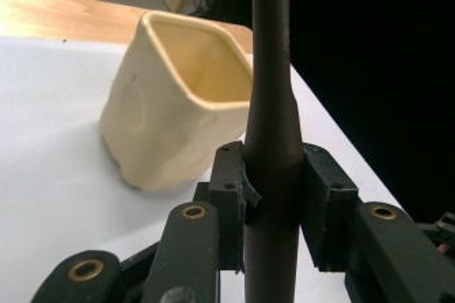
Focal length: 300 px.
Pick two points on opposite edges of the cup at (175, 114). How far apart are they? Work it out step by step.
True span ~ 13.5 cm
Edges: (148, 189), (209, 22)
Apparent span = sqrt((209 - 148)**2 + (189 - 22)**2) = 178 px
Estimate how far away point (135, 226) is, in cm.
22.1
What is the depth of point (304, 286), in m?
0.283
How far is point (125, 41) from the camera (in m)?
0.364
